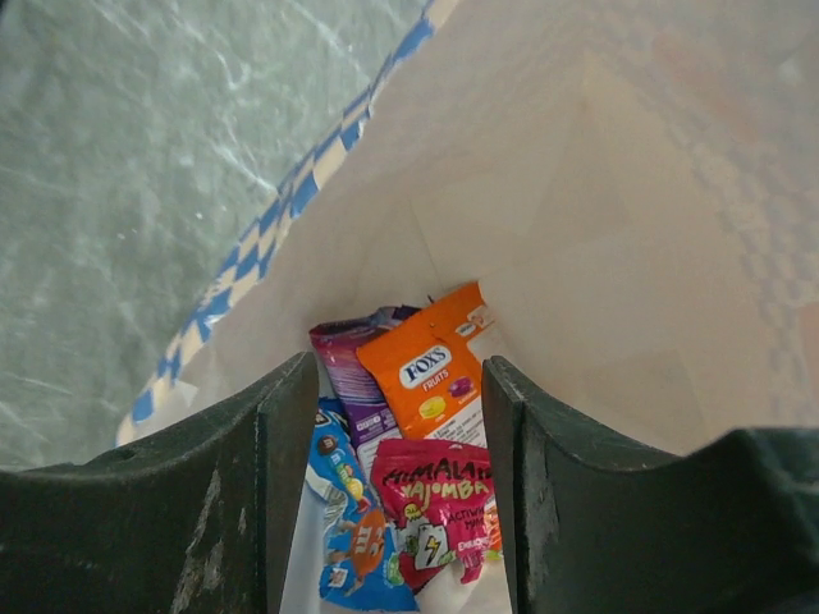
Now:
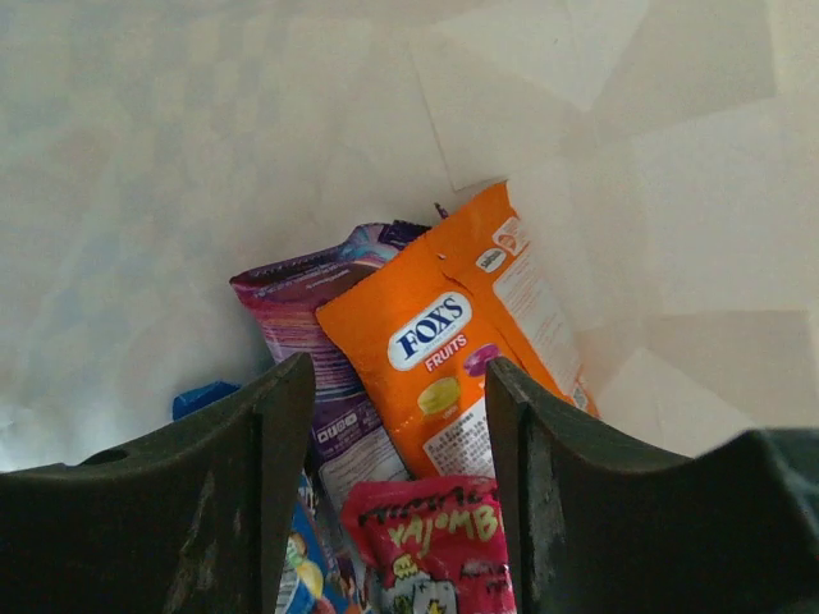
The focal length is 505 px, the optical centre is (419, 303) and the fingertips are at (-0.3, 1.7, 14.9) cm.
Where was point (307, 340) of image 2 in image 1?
[350, 367]
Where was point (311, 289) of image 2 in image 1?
[353, 339]
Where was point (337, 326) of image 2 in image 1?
[368, 360]
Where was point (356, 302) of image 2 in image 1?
[379, 347]
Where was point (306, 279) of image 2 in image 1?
[350, 333]
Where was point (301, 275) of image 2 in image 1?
[347, 331]
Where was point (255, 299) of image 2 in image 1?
[321, 343]
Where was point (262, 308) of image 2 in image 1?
[326, 348]
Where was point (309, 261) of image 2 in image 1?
[352, 324]
